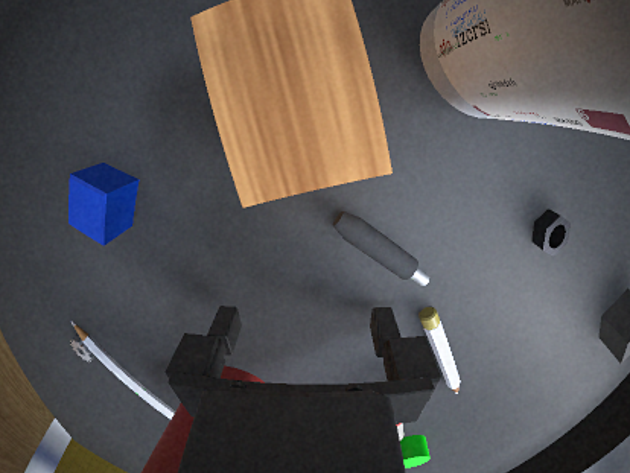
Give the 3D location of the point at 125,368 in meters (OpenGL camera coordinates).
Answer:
(-0.154, -0.107, -0.165)

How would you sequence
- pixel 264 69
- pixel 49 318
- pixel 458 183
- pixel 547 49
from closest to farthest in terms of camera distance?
pixel 547 49, pixel 264 69, pixel 458 183, pixel 49 318

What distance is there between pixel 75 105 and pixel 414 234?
6.90 inches

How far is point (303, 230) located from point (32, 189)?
0.179m

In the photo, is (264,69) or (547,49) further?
(264,69)

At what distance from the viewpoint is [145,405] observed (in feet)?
0.623

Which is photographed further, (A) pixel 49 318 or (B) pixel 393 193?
(A) pixel 49 318

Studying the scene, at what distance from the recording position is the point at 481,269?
115mm

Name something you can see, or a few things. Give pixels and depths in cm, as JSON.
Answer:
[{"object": "cylinder", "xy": [414, 450], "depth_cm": 17.2}, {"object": "pencil", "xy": [440, 346], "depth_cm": 12.4}, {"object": "nut", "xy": [545, 228], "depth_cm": 9.4}, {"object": "plug", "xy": [379, 247], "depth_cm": 10.0}, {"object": "gear", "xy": [79, 344], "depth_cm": 14.7}, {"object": "block", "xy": [292, 88], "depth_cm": 5.6}]

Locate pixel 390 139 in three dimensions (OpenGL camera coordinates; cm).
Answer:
(2.8, 3.6, -9.3)

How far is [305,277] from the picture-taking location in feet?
0.391

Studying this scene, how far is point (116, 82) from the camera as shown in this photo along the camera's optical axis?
84 mm

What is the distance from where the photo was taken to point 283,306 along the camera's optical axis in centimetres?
12.6

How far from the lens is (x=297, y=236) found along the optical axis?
0.111 m

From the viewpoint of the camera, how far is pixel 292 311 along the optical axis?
127mm

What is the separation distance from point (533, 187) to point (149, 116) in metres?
0.172

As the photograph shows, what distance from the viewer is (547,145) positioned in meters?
0.087

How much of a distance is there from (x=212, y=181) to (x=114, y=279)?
0.091m
